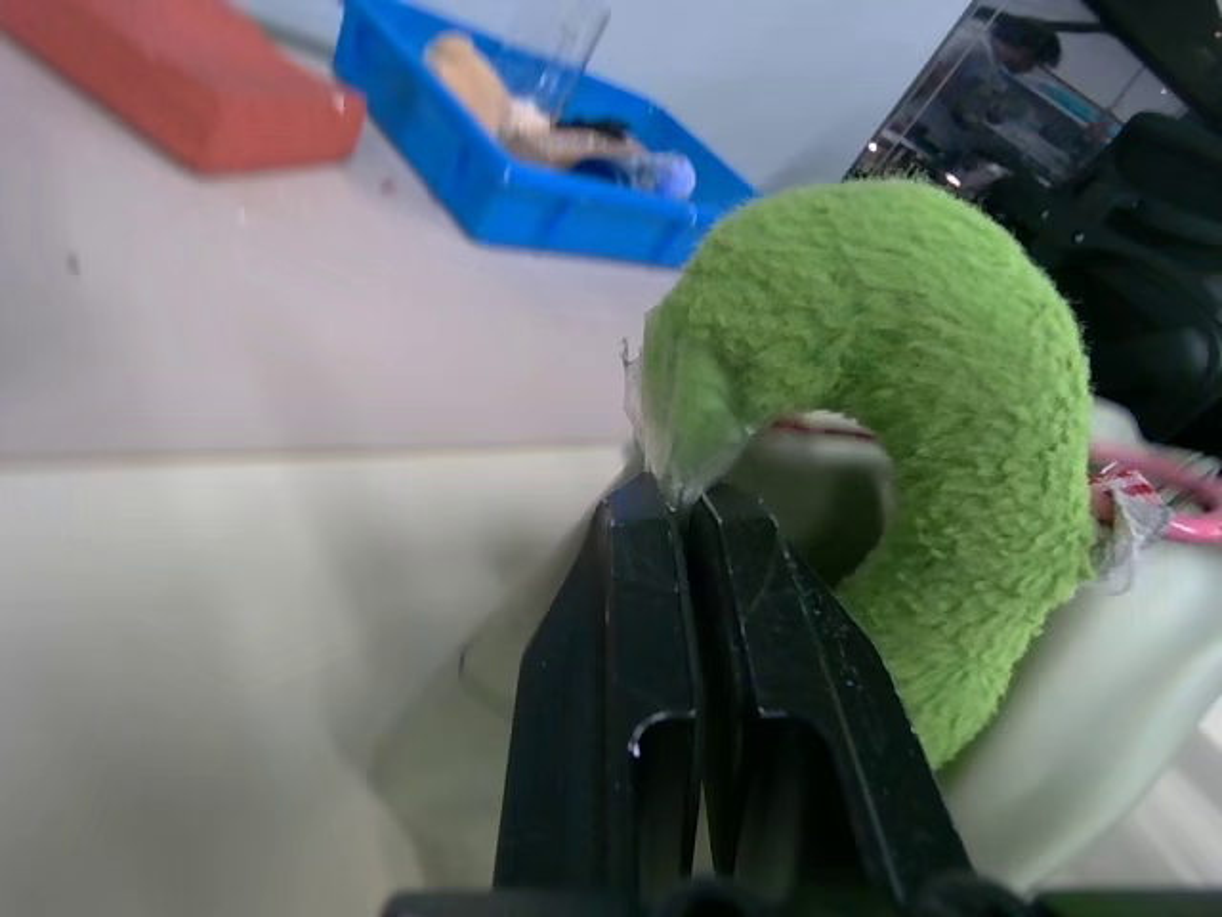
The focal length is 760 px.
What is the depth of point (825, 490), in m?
0.10
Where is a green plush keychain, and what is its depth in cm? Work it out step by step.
Location: (898, 404)
Edges: (711, 229), (1066, 600)
Span in pixels = √((1066 − 711)² + (600 − 229)²) = 513 px
True span ≈ 5.8 cm
Distance from the camera = focal length × true span / span in pixels = 760 × 5.8 / 513 = 8.6 cm
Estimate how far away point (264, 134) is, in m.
0.39
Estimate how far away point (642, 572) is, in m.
0.07
